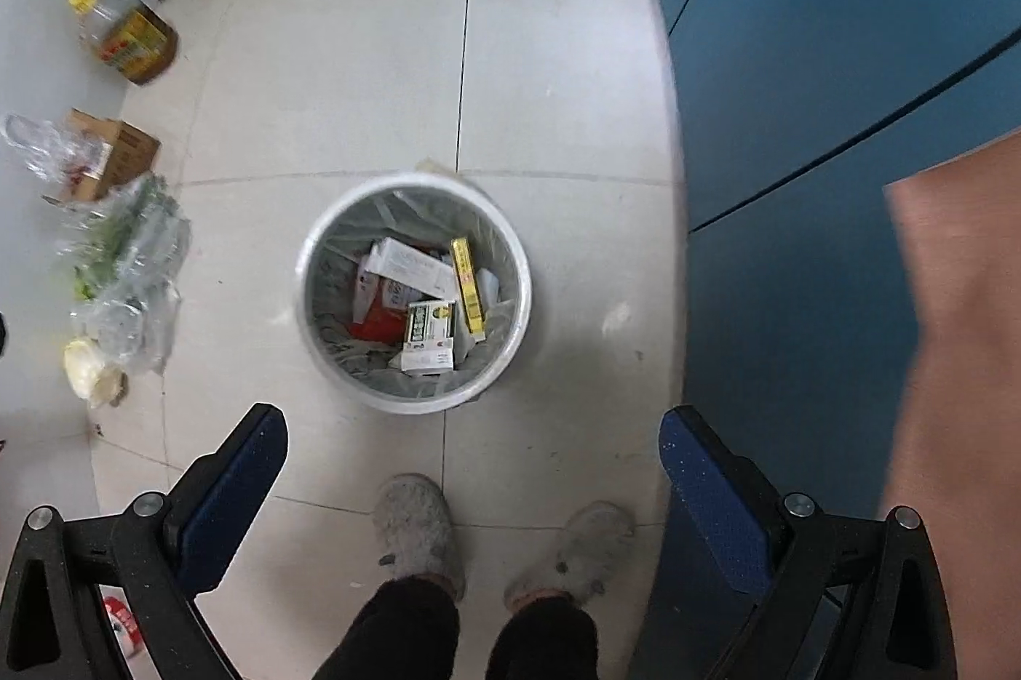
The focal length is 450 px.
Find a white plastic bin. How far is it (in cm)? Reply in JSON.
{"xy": [519, 310], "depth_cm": 43.8}
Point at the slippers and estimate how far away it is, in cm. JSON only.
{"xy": [415, 525], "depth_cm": 61.5}
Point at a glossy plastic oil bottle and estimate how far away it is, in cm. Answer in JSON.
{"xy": [126, 38], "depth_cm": 67.1}
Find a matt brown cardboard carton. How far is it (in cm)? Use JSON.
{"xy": [126, 154], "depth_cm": 71.5}
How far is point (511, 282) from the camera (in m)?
0.471
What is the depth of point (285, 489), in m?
0.707
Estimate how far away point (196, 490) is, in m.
0.072
